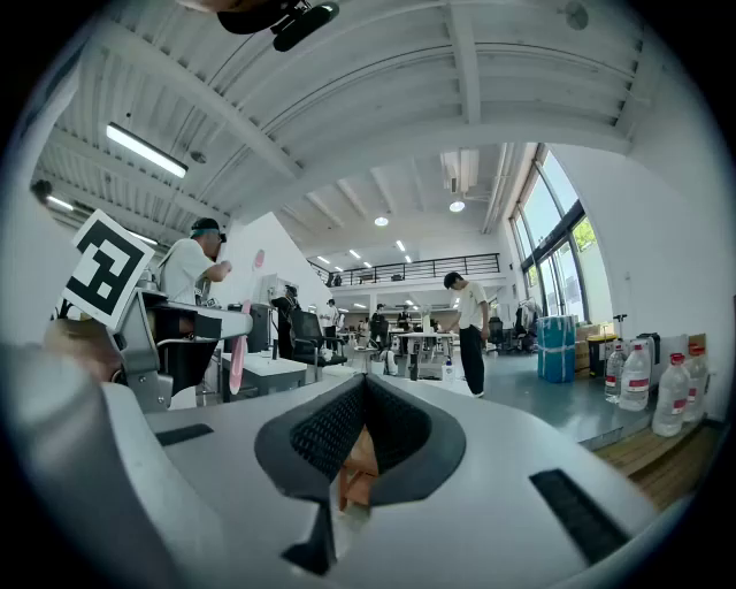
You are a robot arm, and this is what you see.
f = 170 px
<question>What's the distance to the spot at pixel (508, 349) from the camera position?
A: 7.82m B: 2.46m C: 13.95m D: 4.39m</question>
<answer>D</answer>
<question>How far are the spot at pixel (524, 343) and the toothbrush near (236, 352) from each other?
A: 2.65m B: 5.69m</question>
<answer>B</answer>
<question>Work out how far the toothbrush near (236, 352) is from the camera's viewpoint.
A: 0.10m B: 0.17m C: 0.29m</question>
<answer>B</answer>
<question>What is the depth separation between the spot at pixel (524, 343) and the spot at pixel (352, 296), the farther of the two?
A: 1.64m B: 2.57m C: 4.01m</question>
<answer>C</answer>
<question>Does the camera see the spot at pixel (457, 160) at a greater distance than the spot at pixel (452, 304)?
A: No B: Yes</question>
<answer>A</answer>
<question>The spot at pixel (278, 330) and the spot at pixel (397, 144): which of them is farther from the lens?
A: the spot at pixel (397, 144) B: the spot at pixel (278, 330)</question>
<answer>B</answer>
